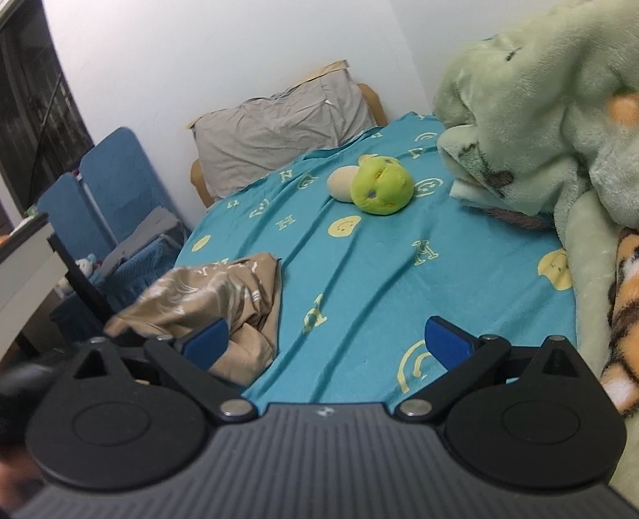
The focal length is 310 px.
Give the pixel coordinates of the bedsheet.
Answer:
(363, 279)

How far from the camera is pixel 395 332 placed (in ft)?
1.084

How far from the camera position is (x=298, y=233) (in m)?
0.627

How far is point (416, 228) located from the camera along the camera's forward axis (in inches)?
18.82

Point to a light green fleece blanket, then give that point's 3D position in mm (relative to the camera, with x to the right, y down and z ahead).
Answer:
[549, 113], at (219, -137, 207)

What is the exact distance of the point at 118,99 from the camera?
1.079 m

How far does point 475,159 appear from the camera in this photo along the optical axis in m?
0.305

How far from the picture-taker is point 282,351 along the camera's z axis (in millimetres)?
363

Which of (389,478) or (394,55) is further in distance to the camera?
(394,55)

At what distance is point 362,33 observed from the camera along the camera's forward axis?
105.5 cm

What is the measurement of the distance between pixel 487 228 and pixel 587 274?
21.7 centimetres

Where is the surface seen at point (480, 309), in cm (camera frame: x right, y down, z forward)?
(18.4, 5.8, 31.4)

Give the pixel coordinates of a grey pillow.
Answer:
[277,130]

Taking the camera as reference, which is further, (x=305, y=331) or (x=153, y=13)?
(x=153, y=13)

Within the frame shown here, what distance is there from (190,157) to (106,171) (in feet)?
1.510

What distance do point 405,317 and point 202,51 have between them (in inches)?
52.26

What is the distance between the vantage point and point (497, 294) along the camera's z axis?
31.8 centimetres

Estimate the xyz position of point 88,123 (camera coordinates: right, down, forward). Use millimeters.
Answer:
(-1174, -668, 1108)

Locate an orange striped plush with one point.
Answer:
[631,313]

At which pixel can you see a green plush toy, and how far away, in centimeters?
(382, 186), 55.3 centimeters

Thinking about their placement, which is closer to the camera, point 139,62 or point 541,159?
point 541,159

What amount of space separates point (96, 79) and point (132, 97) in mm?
253
